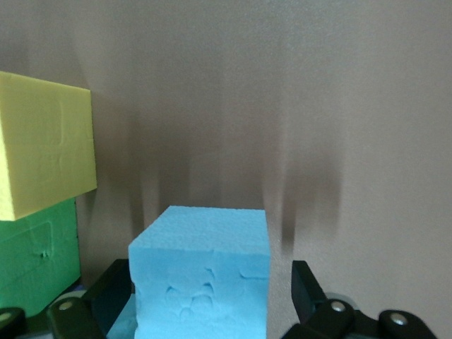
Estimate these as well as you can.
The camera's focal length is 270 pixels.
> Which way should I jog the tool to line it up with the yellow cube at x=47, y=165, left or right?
From what I can see, left.
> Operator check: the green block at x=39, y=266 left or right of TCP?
Left!
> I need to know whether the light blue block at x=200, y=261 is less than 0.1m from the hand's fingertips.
Yes.
